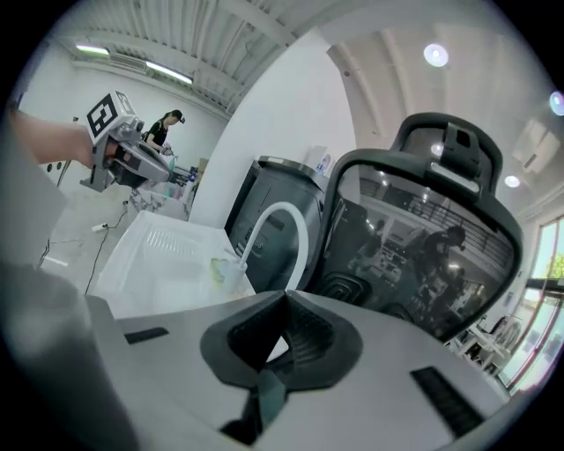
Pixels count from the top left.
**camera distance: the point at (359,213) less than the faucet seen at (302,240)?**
no

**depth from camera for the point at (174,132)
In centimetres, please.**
about 248 centimetres

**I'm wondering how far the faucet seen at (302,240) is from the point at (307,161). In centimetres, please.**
about 215 centimetres

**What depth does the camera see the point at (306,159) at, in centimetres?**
about 206 centimetres

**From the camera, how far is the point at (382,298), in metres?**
about 0.25 metres

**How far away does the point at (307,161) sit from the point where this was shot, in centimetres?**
about 204 centimetres

